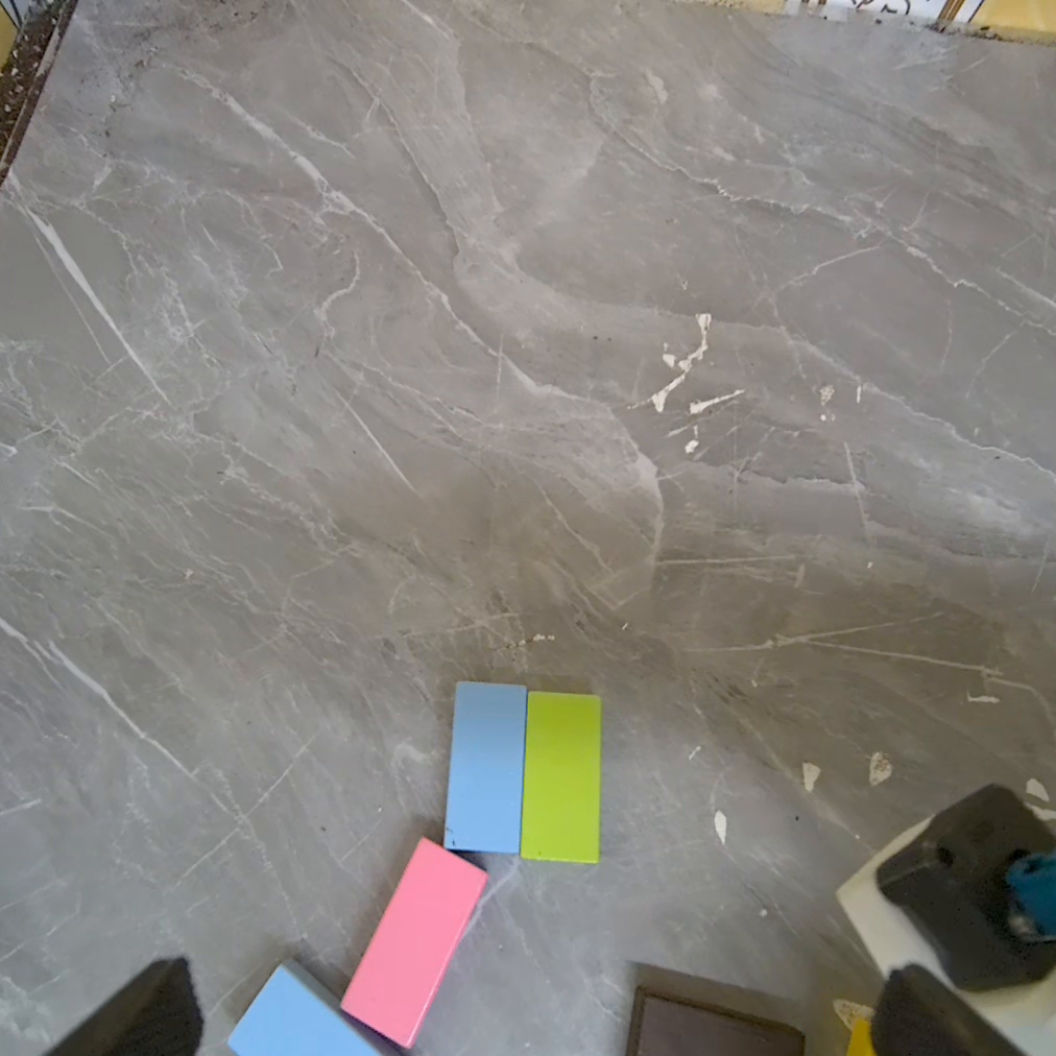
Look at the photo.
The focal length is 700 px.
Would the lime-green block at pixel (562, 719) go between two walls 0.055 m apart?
yes
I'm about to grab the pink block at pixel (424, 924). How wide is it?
0.028 m or so.
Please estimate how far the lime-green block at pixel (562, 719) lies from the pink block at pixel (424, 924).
Approximately 0.087 m.
